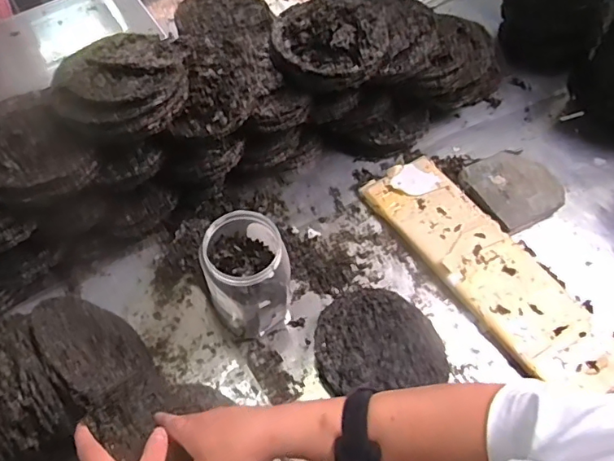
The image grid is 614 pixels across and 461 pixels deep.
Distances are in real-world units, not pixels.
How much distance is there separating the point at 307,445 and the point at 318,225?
58.7 centimetres

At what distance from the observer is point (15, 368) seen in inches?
23.07

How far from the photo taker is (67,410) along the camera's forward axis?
617mm

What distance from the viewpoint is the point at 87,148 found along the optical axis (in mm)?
728

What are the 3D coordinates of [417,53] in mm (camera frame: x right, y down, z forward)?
(195, -314, 921)

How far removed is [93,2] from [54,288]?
22.41 inches

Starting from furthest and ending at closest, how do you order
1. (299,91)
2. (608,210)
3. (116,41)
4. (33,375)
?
1. (608,210)
2. (299,91)
3. (116,41)
4. (33,375)

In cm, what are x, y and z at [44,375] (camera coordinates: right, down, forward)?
(-32.0, 17.6, 60.5)

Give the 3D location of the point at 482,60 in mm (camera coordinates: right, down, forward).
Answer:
(344, -334, 1032)

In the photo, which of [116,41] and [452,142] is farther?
[452,142]

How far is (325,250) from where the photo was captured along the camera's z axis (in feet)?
3.070

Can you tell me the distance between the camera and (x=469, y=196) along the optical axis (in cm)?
98.6

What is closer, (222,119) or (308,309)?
(222,119)

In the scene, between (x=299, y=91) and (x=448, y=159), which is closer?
(x=299, y=91)

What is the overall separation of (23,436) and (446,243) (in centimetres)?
70.8

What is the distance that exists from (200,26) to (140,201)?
443mm

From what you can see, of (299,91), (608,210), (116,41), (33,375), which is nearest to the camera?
(33,375)

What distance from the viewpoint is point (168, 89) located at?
72.5 centimetres

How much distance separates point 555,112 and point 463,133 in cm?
20.7

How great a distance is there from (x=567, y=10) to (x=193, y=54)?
74.0 centimetres

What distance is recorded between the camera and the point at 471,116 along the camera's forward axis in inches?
44.02

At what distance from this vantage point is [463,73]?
0.992 meters

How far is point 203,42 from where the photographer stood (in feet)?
2.766
